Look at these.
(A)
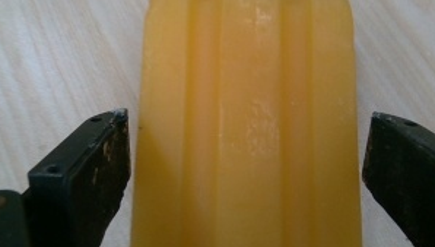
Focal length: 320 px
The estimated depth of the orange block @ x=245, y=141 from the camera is 10.6 cm.
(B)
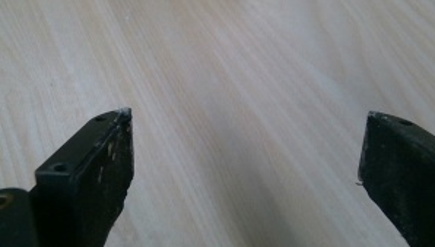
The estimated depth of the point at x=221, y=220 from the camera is 16.3 cm.
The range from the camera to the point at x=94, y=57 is 19.0 cm.
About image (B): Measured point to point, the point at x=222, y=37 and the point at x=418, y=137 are 12.9 cm apart.
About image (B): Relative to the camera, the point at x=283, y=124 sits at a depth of 17.2 cm.
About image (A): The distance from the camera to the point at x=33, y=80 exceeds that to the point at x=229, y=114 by 2.5 cm.
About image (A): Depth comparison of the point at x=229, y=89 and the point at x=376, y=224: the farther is the point at x=376, y=224.
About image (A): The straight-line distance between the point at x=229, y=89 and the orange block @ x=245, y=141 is 1.8 cm.
